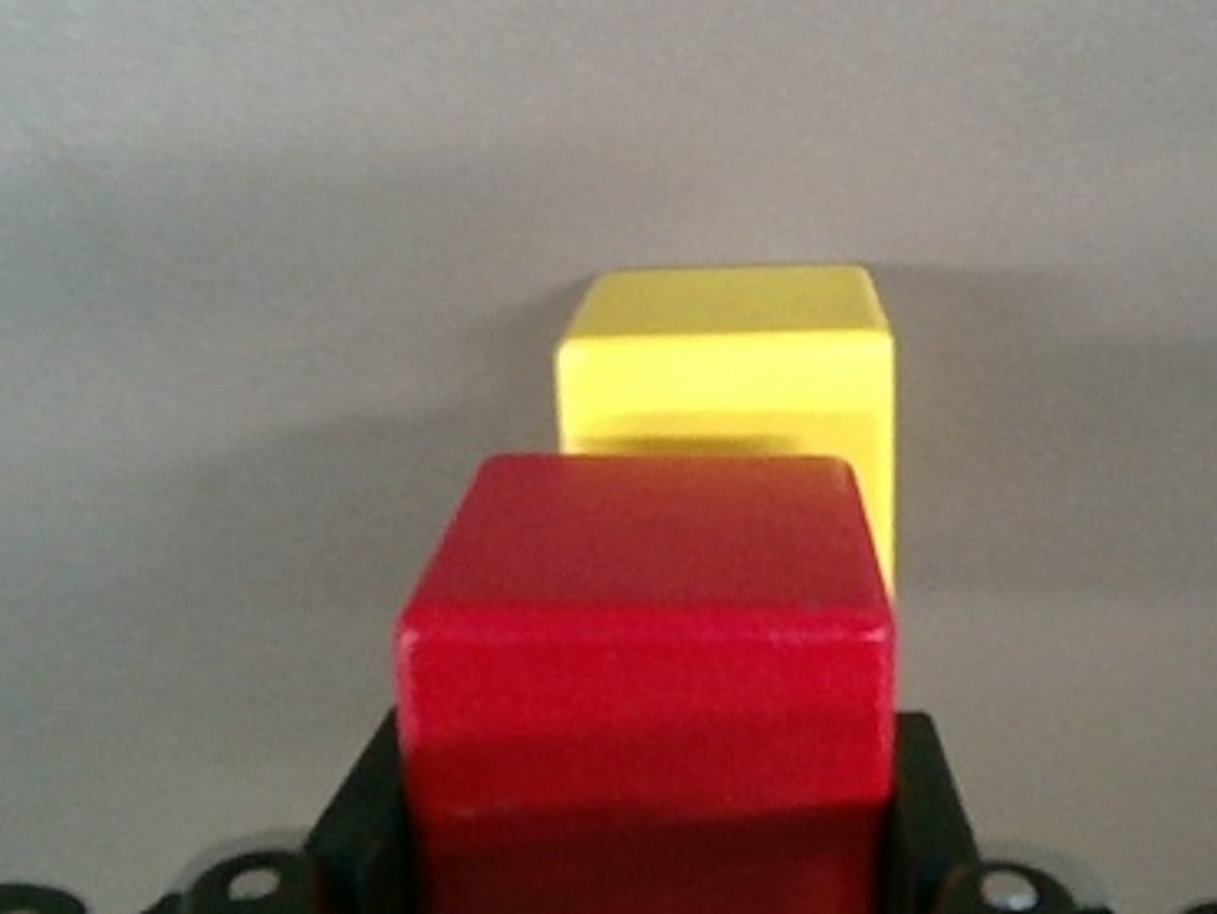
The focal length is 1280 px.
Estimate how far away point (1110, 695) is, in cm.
25.9
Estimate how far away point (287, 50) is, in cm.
23.2
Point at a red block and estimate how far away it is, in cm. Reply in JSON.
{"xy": [646, 646], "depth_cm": 12.9}
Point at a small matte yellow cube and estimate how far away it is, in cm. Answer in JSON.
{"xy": [689, 356], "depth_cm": 18.7}
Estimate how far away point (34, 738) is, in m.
0.274
